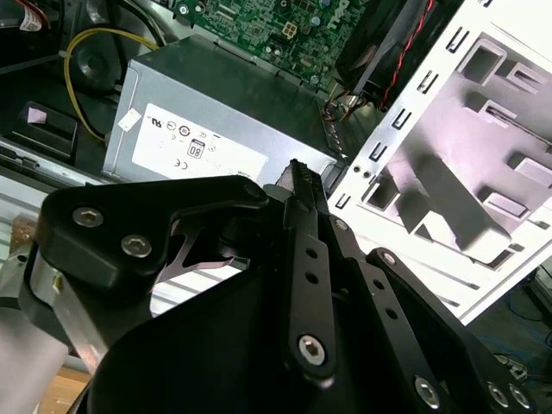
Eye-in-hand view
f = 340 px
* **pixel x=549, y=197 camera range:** 39.8 centimeters
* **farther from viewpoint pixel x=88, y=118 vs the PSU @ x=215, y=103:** pixel x=88, y=118
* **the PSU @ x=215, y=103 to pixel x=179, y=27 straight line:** 16.4 centimeters
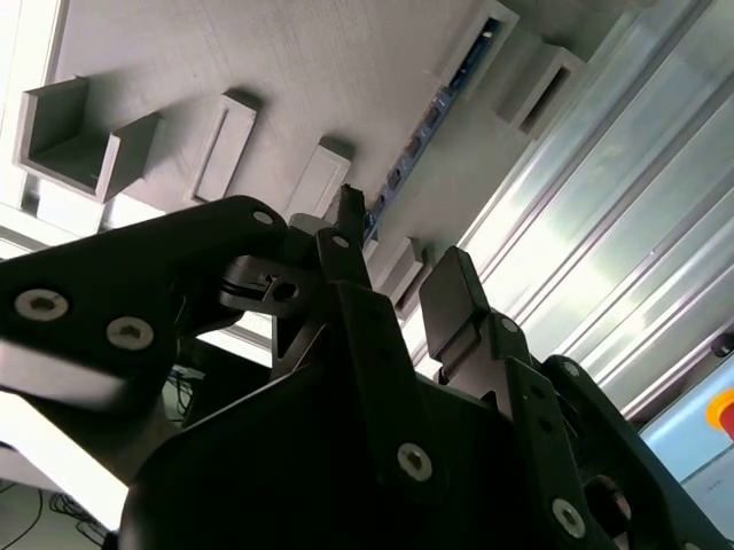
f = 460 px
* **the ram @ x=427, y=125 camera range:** 20.0 centimeters
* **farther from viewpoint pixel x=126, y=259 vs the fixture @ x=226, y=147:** the fixture @ x=226, y=147
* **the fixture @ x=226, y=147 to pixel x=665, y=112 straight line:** 21.1 centimeters
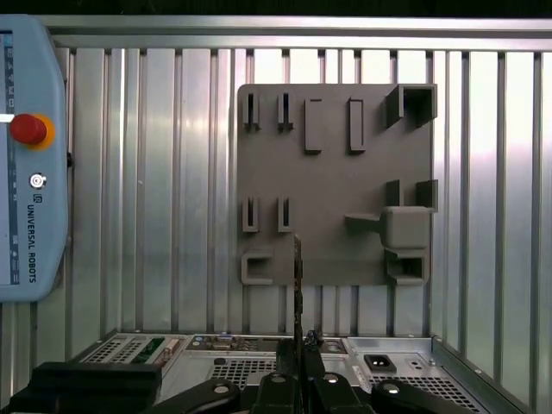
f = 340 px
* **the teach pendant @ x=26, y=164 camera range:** 34.3 centimeters
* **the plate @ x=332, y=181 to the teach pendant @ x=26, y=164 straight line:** 31.5 centimeters
